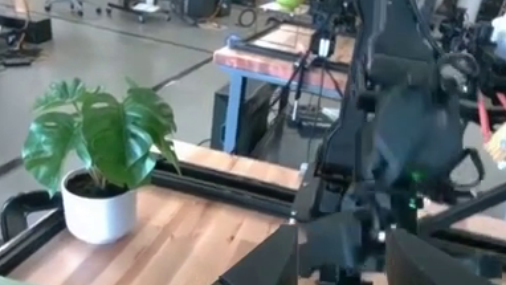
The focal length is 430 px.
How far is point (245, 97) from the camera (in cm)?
184.5
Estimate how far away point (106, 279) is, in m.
0.545
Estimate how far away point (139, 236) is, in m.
0.630
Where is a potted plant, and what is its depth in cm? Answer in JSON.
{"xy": [93, 126], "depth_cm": 47.5}
